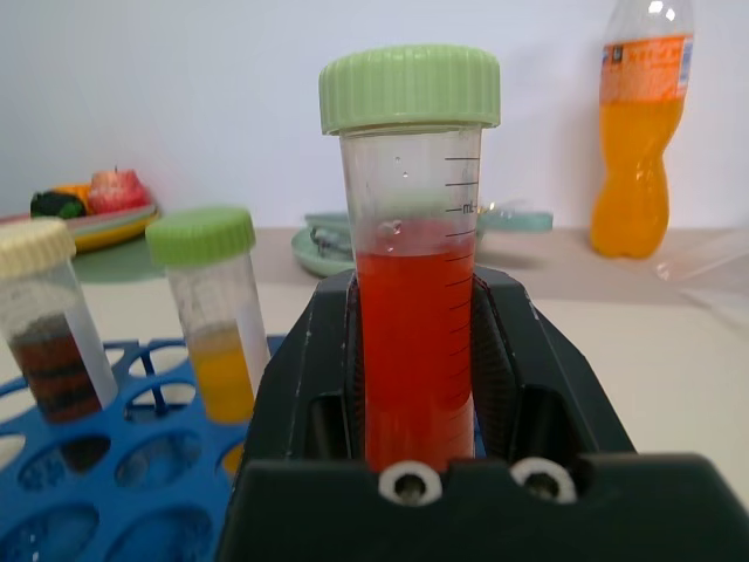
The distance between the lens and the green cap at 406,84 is 71 mm.
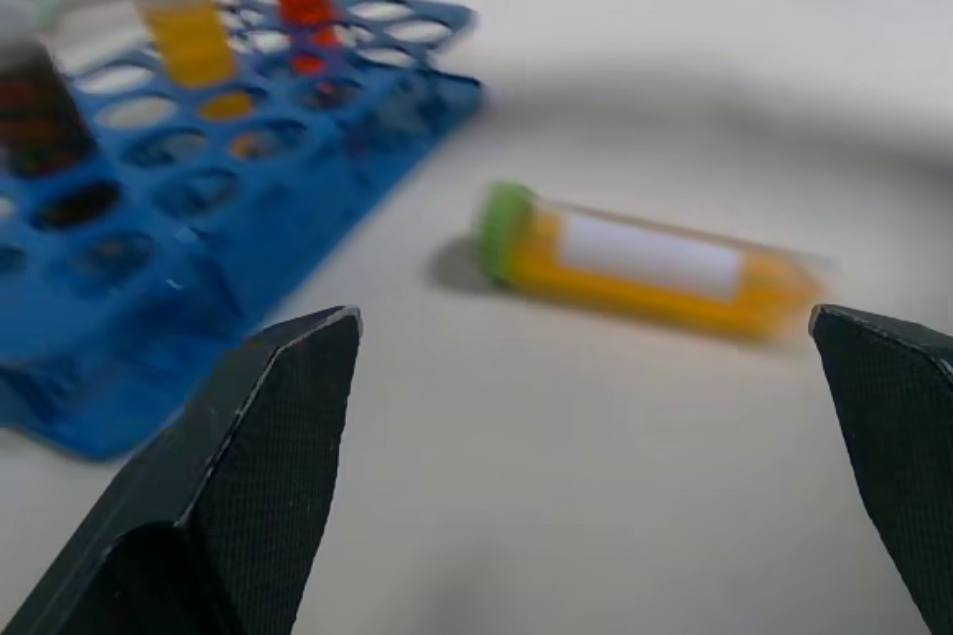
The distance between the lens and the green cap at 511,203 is 220 mm.
